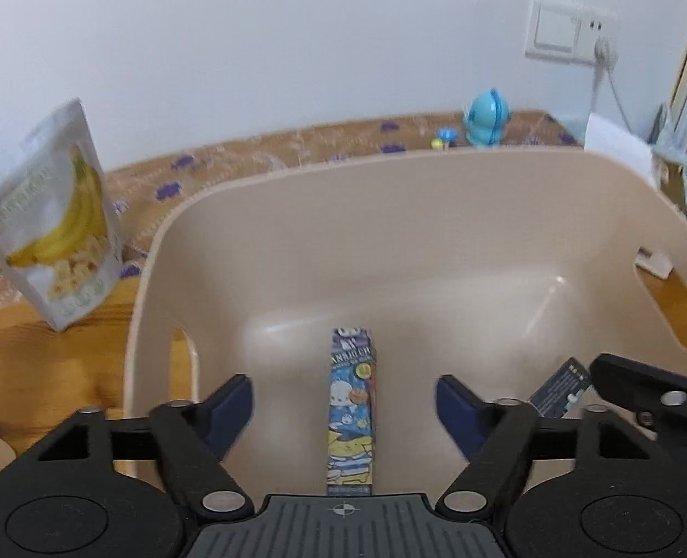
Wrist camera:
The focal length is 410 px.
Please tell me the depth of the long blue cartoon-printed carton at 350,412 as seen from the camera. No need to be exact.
22 centimeters
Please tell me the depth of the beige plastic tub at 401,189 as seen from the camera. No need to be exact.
23 centimeters
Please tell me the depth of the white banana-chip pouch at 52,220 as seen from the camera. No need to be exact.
24 centimeters
